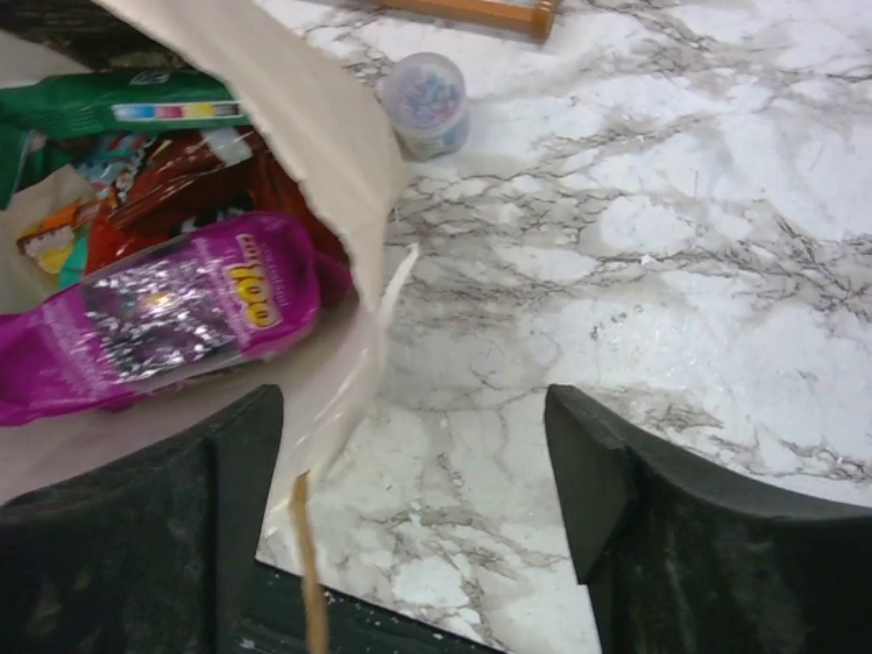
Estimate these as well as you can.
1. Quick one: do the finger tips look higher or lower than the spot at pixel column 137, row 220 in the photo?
The finger tips are lower in the photo.
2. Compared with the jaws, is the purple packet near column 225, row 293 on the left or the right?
Should be left.
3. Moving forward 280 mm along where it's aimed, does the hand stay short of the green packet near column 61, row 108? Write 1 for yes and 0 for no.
0
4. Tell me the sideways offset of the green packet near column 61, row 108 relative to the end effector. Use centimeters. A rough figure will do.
Should be 16 cm left.
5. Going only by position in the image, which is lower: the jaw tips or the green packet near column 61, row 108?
The jaw tips are lower in the image.
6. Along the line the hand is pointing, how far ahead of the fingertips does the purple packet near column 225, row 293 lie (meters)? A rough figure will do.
Approx. 0.08 m.
